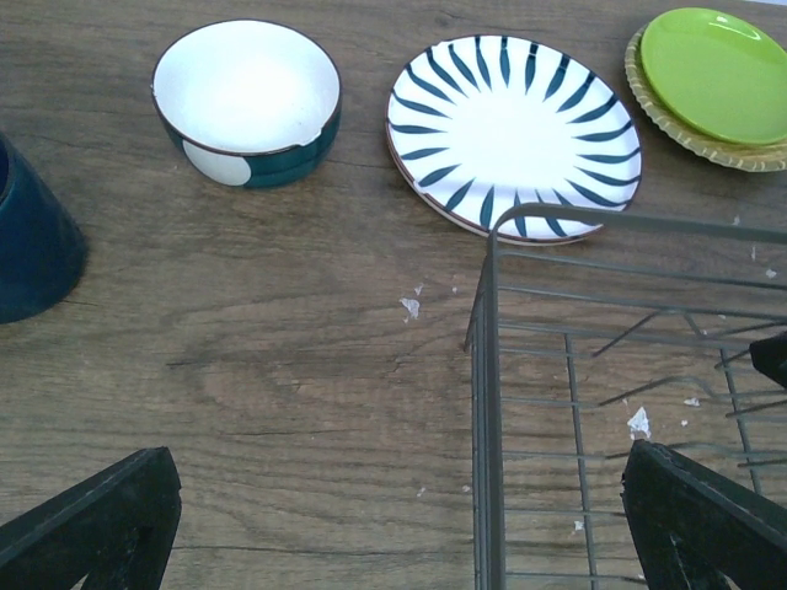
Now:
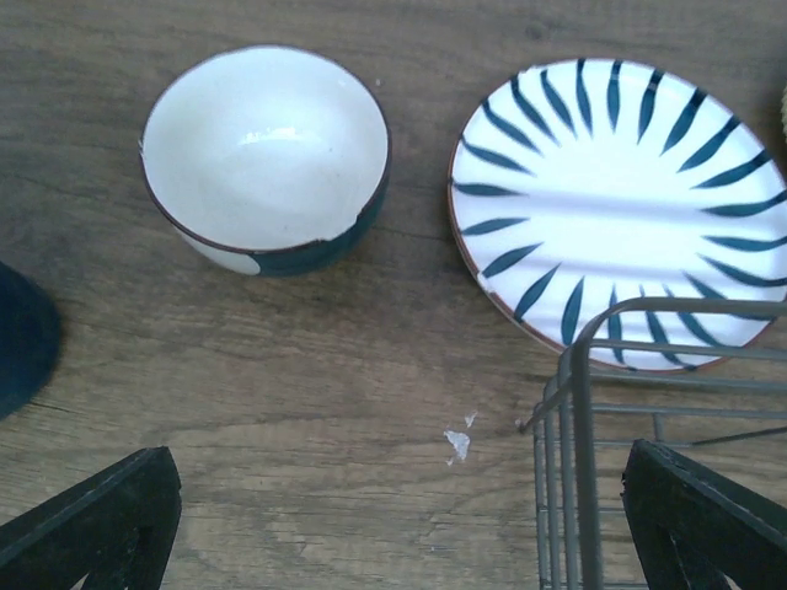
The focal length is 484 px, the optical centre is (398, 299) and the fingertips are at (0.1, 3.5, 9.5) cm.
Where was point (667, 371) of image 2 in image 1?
[558, 242]
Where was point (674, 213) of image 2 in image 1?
[555, 141]
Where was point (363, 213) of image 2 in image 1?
[326, 126]
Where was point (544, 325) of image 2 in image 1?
[467, 215]
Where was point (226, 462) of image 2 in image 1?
[231, 332]
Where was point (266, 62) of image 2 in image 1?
[243, 31]
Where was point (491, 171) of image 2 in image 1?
[417, 116]
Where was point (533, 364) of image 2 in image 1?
[462, 249]
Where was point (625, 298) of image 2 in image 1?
[526, 201]
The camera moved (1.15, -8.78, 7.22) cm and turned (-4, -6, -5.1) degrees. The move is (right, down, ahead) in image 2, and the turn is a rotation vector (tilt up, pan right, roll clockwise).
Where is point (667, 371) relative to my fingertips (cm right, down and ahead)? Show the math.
In image 1: (558, 242)
Lens distortion: small
Corrected for the turn = (558, 242) rotated by (4, 6, 5.1) degrees = (625, 222)
Shift in y = 222 - 371 = -149 px
Pixels from centre = 222 - 299 = -77 px
Depth = (focal length × move down - pixels from centre × move ahead) / shift = (484 × (-8.78) - (-77) × 7.22) / (-149) = (-4249.52 - (-555.94)) / (-149) = -3693.58 / (-149) = 24.8 cm
Right of the camera ≈ 13.9 cm
Down from the camera ≈ 3.8 cm
From the fingertips = (right, down, depth) - fingertips = (13.9, 3.8, 24.8) - (0.1, 3.5, 9.5) = (13.8, 0.3, 15.3) cm
Between the fingers? no
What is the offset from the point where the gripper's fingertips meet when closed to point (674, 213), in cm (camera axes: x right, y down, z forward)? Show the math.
In image 1: (555, 141)
Lens distortion: small
Corrected for the turn = (555, 141) rotated by (4, 6, 5.1) degrees = (634, 113)
Shift in y = 113 - 213 = -100 px
Pixels from centre = 113 - 299 = -186 px
Depth = (focal length × move down - pixels from centre × move ahead) / shift = (484 × (-8.78) - (-186) × 7.22) / (-100) = (-4249.52 - (-1342.92)) / (-100) = -2906.6 / (-100) = 29.1 cm
Right of the camera ≈ 16.8 cm
Down from the camera ≈ -5.2 cm
From the fingertips = (right, down, depth) - fingertips = (16.8, -5.2, 29.1) - (0.1, 3.5, 9.5) = (16.7, -8.7, 19.6) cm
Between the fingers? no
